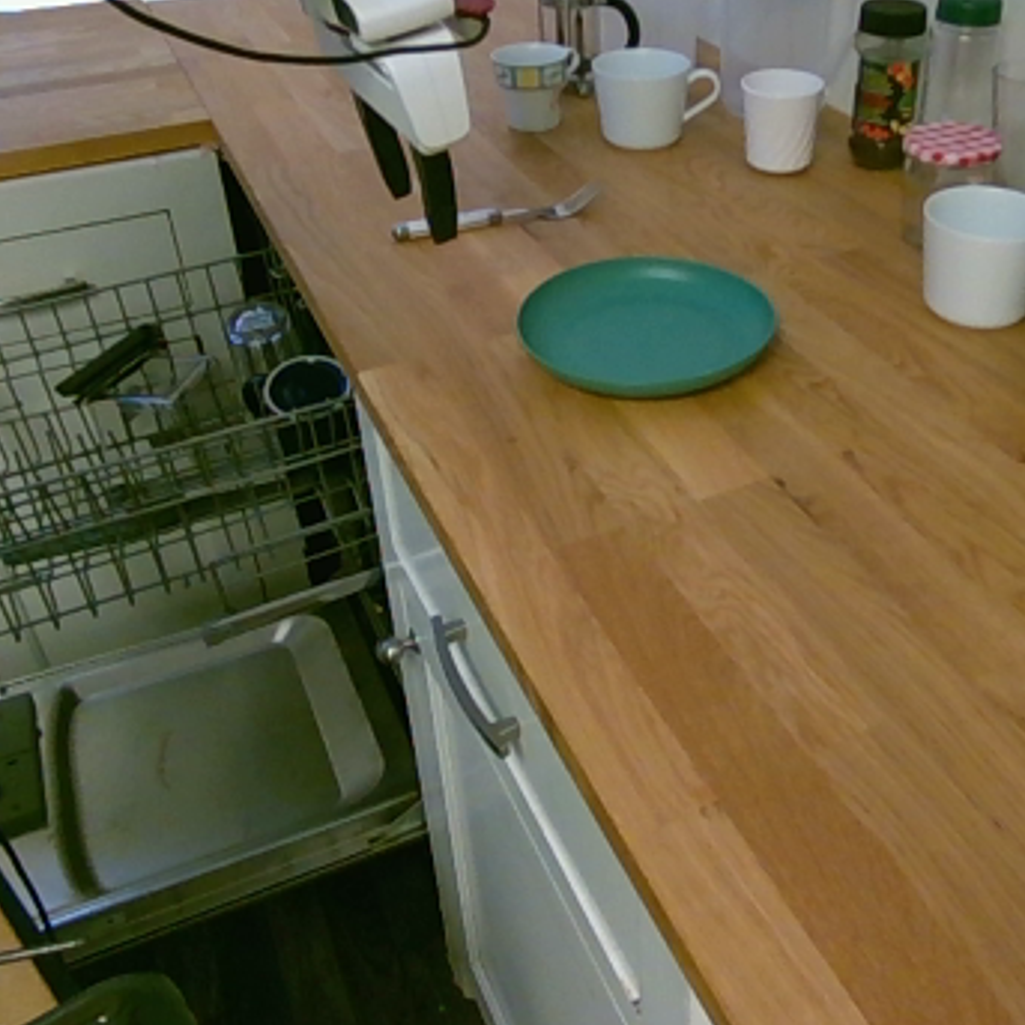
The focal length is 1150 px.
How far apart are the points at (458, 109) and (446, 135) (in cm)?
1.9
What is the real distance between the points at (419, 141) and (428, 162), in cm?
5.3
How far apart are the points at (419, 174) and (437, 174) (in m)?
0.013
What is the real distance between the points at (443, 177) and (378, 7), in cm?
14.1
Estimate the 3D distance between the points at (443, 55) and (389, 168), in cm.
18.8
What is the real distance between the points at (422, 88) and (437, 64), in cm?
1.8
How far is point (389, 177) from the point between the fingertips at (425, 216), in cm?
4.6
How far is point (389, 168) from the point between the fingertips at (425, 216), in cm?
4.9
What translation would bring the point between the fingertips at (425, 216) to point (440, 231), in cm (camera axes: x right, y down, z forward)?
2.0, 1.7, -4.3
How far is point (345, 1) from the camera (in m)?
0.716
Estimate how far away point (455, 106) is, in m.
0.752
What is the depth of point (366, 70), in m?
0.796
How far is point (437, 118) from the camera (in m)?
0.749
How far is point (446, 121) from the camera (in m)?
0.753
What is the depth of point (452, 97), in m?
0.748
